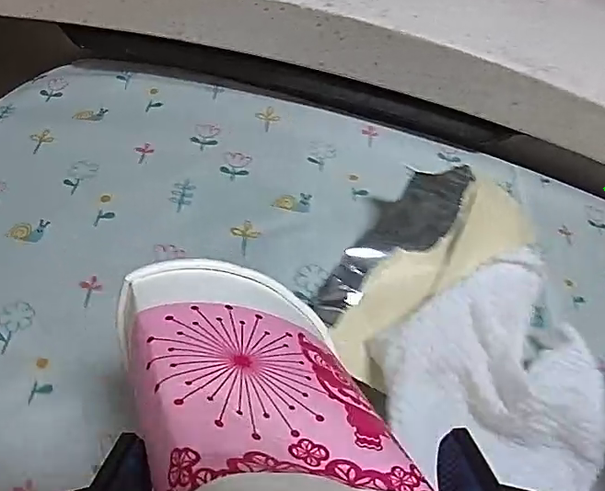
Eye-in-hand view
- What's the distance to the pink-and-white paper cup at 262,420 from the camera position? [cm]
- about 10.2 centimetres
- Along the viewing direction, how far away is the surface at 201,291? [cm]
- about 14.1 centimetres
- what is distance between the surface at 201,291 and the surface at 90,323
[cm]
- about 10.9 centimetres
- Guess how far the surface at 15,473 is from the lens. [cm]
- about 17.8 centimetres
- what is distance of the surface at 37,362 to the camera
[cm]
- about 21.0 centimetres
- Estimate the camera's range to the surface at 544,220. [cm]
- about 32.8 centimetres
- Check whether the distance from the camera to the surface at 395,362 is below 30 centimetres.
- yes
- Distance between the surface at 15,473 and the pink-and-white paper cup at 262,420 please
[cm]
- about 13.4 centimetres
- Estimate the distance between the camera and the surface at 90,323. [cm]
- about 22.7 centimetres
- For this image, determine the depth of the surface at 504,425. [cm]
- about 19.8 centimetres
